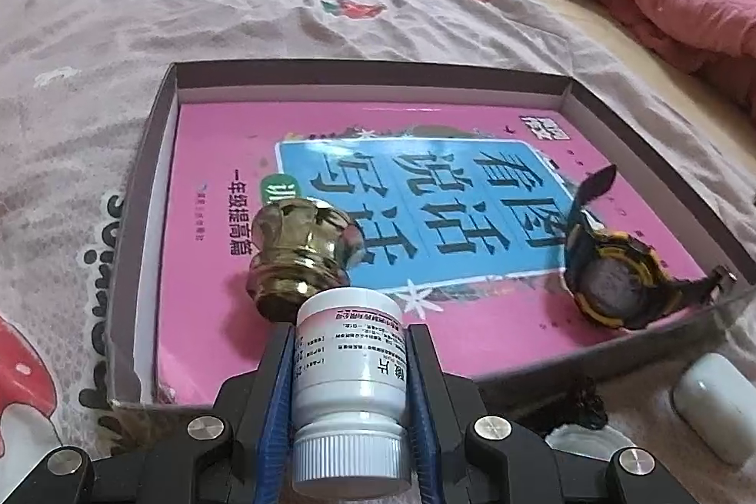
(1) Which thirds line could the grey cardboard tray near [133, 310] reach without crossing the centre of the frame: right or left? Answer in JSON.
Solution: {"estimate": "left"}
(2) Which way should a virtual pan shift the view, right or left, so that the grey cardboard tray near [133, 310] drifts toward the edge? Answer in JSON.
Solution: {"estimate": "right"}
